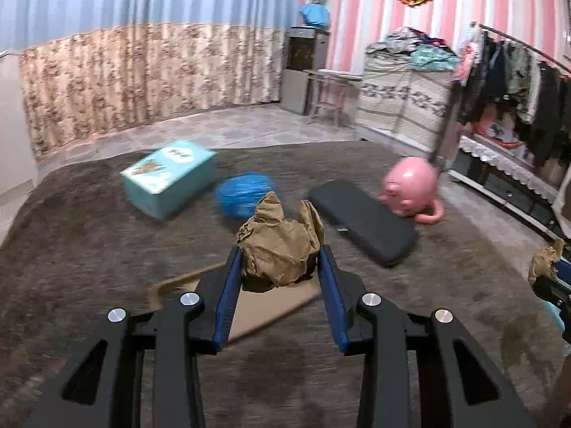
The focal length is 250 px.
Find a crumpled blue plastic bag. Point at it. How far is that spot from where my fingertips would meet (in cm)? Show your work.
Where the fingertips would meet: at (278, 257), depth ~ 13.1 cm
Crumpled blue plastic bag: at (244, 194), depth ~ 27.1 cm
Forward = object depth - fingertip depth = 27.1 - 13.1 = 14.0 cm
Right of the fingertips ~ -3.7 cm
Down from the fingertips ~ -3.3 cm
Distance = sqrt(forward**2 + right**2 + down**2) = sqrt(14.0**2 + (-3.7)**2 + (-3.3)**2) = 14.9 cm
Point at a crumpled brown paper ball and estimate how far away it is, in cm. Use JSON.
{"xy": [280, 246], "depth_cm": 11.1}
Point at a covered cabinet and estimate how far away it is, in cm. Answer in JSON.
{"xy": [404, 98], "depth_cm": 171.9}
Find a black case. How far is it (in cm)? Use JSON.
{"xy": [364, 224], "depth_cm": 28.9}
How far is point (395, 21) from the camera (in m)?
1.845
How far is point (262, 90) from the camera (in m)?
2.777
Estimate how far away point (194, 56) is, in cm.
205.0
